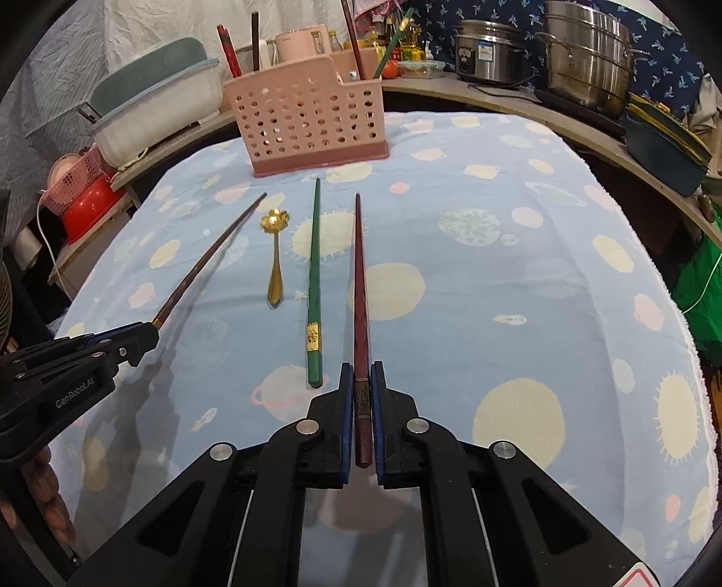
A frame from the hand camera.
point (159, 351) camera depth (centimeters)	17.7
point (372, 285) camera depth (centimeters)	19.0
depth diff point (250, 193) - point (284, 77) (centimeters)	8.4
